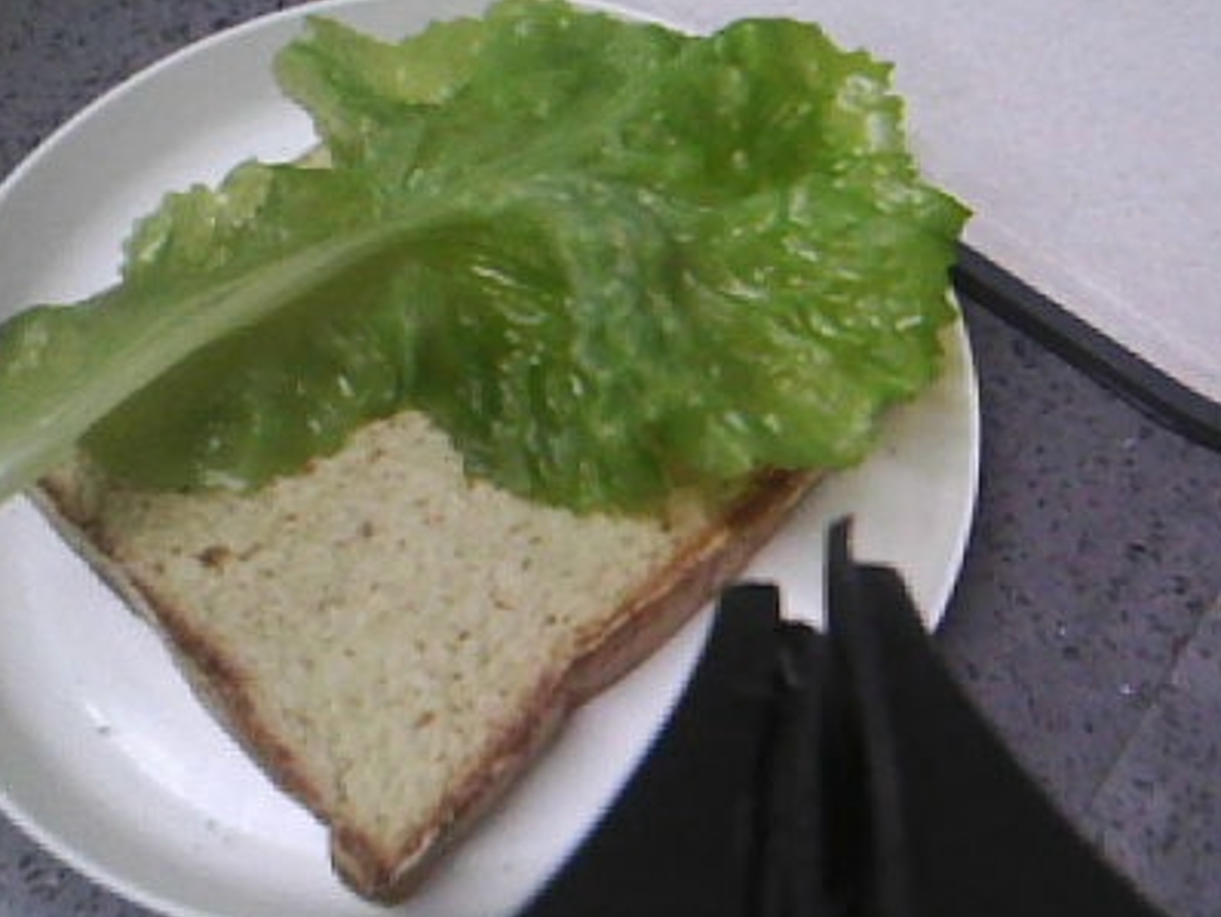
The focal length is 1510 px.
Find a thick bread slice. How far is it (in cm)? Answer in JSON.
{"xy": [385, 621], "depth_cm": 23.5}
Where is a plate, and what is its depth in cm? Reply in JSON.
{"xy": [50, 691], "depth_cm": 24.3}
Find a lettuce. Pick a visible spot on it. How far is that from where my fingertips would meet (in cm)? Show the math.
Where the fingertips would meet: at (827, 695), depth ≈ 11.7 cm
Lettuce: at (645, 256), depth ≈ 24.4 cm
Forward = object depth − fingertip depth = 24.4 − 11.7 = 12.7 cm
Right of the fingertips ≈ -2.6 cm
Down from the fingertips ≈ -3.6 cm
Total distance = √(forward² + right² + down²) = √(12.7² + (-2.6)² + (-3.6)²) = 13.5 cm
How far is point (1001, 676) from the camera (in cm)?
26.6
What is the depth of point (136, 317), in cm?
23.4
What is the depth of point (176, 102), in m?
0.29
